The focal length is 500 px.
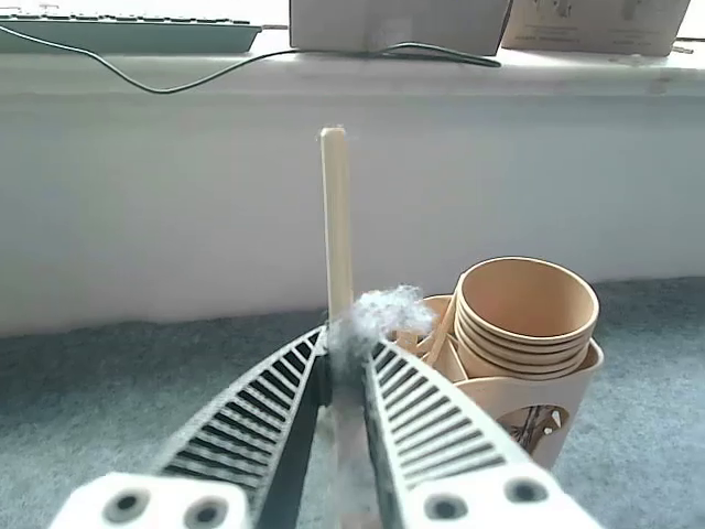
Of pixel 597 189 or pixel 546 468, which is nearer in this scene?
pixel 546 468

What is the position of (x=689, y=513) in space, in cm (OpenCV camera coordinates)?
(25.0, 18.4, 36.5)

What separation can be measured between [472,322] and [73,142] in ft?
1.252

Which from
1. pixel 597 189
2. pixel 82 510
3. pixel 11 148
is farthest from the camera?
pixel 597 189

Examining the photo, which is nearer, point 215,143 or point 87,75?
point 87,75

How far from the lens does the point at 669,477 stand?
0.392 m

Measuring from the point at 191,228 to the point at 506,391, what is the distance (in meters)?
0.359

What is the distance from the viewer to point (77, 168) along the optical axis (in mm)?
453

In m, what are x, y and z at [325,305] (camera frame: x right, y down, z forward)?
(-0.031, 0.048, 0.583)

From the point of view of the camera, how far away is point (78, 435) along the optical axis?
0.414 metres

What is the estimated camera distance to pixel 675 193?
58.9cm

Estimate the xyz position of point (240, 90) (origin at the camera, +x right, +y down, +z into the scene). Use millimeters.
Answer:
(-95, -149, 428)

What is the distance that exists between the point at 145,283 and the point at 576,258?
0.504 meters

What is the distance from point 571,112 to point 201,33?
362 millimetres

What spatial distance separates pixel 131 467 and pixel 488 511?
39.1cm

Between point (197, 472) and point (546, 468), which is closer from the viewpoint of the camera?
point (197, 472)

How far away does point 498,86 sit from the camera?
463mm

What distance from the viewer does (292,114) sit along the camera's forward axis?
1.517 feet

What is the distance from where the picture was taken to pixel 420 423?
9.5 centimetres

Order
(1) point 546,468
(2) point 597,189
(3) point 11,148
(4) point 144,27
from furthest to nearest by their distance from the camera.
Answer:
(2) point 597,189, (3) point 11,148, (4) point 144,27, (1) point 546,468

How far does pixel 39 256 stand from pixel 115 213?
89mm

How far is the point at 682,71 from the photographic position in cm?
46.1

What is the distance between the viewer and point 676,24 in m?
0.482
